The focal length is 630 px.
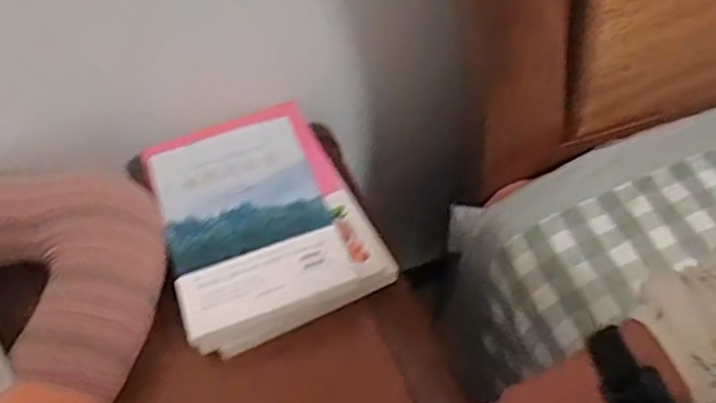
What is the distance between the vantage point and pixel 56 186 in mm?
568

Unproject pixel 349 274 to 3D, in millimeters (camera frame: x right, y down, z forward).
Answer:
(-8, 62, 533)

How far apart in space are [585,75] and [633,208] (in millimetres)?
139

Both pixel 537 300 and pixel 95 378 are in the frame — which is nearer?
pixel 95 378

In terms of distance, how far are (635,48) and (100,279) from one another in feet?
1.751

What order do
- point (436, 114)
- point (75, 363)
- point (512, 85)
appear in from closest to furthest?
point (75, 363) < point (512, 85) < point (436, 114)

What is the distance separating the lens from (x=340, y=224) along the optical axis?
0.567 m

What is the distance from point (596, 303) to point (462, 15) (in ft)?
0.979

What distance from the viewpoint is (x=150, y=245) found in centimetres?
53.8

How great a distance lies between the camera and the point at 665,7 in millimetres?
581

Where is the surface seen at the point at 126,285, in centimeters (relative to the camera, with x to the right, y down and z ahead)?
(-18.9, 6.9, 51.2)

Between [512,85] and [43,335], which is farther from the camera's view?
[512,85]

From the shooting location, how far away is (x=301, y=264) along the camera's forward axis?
0.530 metres

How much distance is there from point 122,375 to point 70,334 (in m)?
0.051

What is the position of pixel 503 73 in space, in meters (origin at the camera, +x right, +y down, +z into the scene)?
(0.149, -0.131, 0.642)

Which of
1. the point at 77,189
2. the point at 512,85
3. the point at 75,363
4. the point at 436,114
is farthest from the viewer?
the point at 436,114

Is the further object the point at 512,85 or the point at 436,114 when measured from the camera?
the point at 436,114

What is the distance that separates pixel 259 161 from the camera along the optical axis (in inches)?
23.95

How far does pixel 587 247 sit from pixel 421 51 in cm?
26.4

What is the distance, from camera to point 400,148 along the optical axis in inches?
30.03

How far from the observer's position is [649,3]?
572mm

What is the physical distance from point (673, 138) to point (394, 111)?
0.983 ft

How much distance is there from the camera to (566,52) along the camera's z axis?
23.06 inches
